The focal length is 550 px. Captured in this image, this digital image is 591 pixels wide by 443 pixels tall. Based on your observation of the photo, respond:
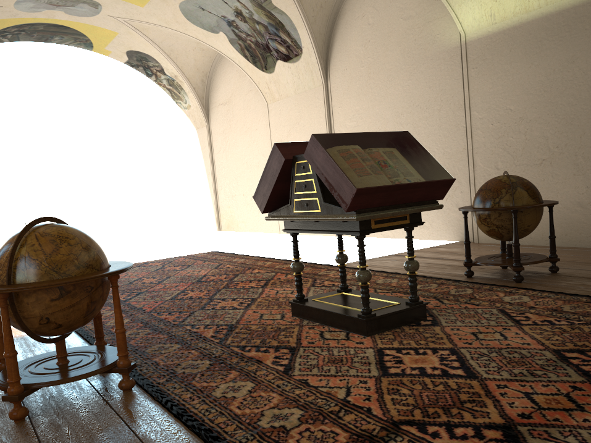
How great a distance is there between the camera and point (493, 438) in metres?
2.99

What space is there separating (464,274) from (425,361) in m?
3.96

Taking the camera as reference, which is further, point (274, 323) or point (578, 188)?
point (578, 188)

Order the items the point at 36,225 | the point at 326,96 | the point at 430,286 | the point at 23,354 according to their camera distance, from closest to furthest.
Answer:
the point at 36,225, the point at 23,354, the point at 430,286, the point at 326,96

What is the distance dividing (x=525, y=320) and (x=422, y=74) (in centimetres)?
813

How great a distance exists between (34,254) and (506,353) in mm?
3702

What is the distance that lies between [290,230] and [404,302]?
4.73 ft

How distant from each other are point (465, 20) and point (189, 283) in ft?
24.1

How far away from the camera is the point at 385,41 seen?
13012mm

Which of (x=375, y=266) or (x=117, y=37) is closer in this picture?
(x=375, y=266)

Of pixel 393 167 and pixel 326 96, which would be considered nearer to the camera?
pixel 393 167

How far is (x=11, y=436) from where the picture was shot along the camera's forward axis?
3664mm

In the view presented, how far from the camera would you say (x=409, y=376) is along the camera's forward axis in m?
4.02

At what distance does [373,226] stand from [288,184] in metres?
1.22

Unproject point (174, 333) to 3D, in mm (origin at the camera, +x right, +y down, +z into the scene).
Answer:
(-1320, 1219, 5937)

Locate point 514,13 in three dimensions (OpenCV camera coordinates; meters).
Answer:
(3.96, -3.76, 10.04)

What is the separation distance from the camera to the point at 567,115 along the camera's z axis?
9422mm

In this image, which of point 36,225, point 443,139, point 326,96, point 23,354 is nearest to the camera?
point 36,225

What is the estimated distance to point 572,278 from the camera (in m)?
6.99

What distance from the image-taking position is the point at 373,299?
591 cm

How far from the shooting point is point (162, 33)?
18408 millimetres

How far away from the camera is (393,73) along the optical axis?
12.9 meters

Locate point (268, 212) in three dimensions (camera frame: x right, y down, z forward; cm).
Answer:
(-30, -10, 619)
